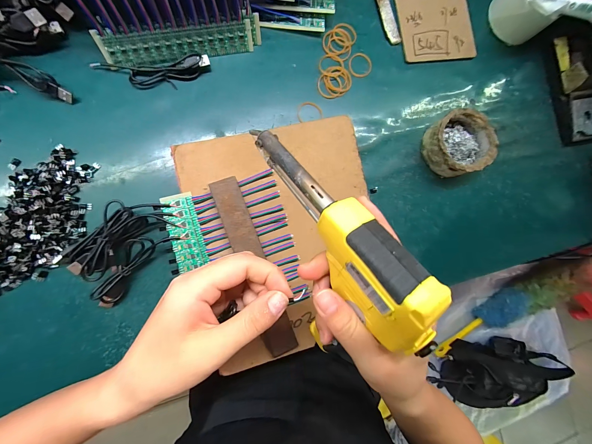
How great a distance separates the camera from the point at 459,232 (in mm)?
352

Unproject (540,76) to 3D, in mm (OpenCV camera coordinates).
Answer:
(386, -230, 395)

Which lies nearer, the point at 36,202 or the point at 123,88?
the point at 36,202

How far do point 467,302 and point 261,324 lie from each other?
814 mm

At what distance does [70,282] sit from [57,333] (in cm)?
5.5

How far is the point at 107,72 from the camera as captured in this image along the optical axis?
292 mm

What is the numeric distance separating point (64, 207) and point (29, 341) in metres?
0.146

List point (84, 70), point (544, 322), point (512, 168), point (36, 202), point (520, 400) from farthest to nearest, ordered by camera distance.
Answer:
point (544, 322) > point (520, 400) > point (512, 168) > point (84, 70) > point (36, 202)

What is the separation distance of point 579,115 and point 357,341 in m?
0.523

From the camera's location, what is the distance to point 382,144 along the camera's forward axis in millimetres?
340

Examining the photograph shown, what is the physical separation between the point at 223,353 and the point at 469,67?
0.496 metres

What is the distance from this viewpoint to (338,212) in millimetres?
146

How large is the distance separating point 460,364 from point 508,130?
0.610 meters

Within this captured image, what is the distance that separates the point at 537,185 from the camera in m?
0.404

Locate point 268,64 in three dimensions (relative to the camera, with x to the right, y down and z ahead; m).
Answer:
(-0.035, -0.203, 0.321)

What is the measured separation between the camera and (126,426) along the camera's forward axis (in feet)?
3.299

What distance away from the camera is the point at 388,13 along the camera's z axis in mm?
351

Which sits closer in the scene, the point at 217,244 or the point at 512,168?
the point at 217,244

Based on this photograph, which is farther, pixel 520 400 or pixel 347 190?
pixel 520 400

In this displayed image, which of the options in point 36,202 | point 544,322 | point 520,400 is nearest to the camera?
point 36,202

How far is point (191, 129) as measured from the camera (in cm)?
30.0

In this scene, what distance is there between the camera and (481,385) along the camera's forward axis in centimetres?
63.7

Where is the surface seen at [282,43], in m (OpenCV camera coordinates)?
(-0.018, -0.233, 0.326)
